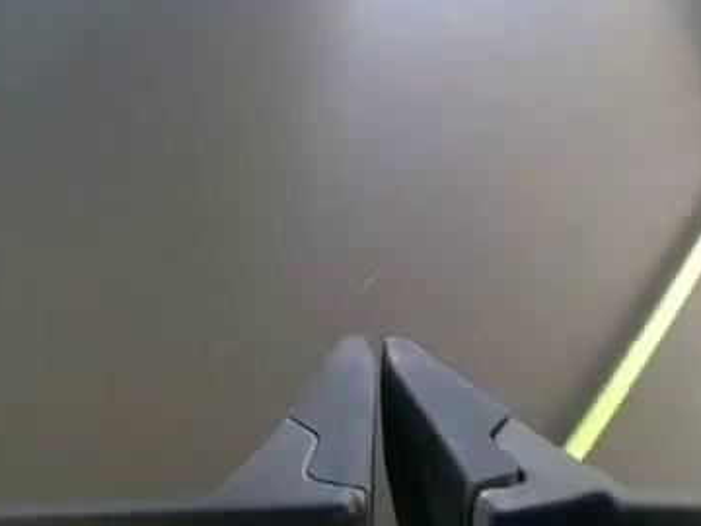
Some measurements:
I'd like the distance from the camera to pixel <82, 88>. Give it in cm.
16.1 centimetres
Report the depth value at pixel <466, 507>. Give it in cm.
6.3 centimetres
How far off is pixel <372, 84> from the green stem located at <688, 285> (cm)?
9.4 centimetres
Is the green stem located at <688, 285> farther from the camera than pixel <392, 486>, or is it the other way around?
the green stem located at <688, 285>
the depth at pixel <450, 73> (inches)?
6.9 inches
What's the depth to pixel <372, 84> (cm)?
17.1 centimetres
